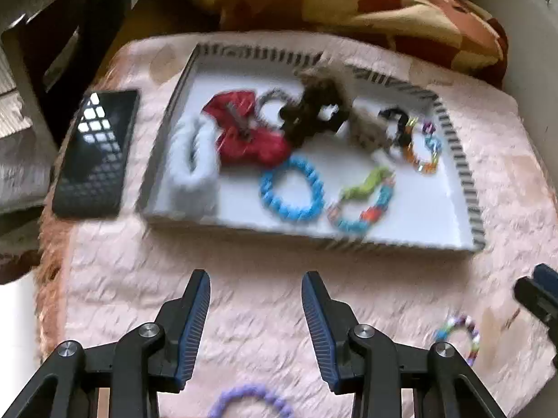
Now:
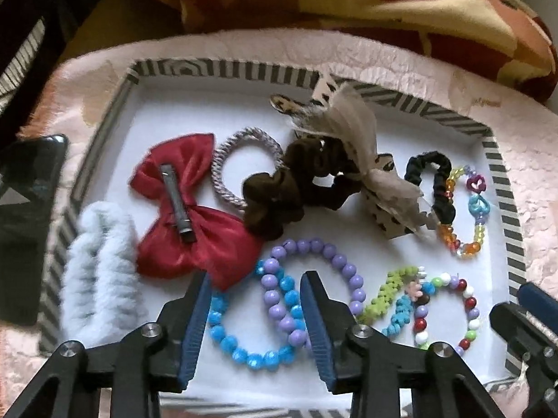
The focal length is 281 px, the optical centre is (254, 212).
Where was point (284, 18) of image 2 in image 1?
[292, 24]
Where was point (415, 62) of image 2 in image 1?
[383, 54]
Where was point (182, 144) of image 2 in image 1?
[235, 94]
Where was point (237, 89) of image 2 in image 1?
[265, 66]
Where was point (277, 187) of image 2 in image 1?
[300, 112]
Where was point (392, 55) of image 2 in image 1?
[366, 49]
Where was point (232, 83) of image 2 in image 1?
[262, 62]
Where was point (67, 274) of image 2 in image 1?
[175, 147]
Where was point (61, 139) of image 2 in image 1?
[133, 92]
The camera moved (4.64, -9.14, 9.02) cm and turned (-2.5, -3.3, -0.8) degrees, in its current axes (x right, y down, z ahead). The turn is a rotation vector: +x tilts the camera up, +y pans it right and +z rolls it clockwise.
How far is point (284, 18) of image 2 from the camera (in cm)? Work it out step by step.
In image 1: (292, 24)
Lens distortion: too large to triangulate
Depth ≈ 22.0 cm
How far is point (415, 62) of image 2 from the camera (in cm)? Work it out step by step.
In image 1: (383, 54)
Lens distortion: too large to triangulate
Depth ≈ 22.4 cm
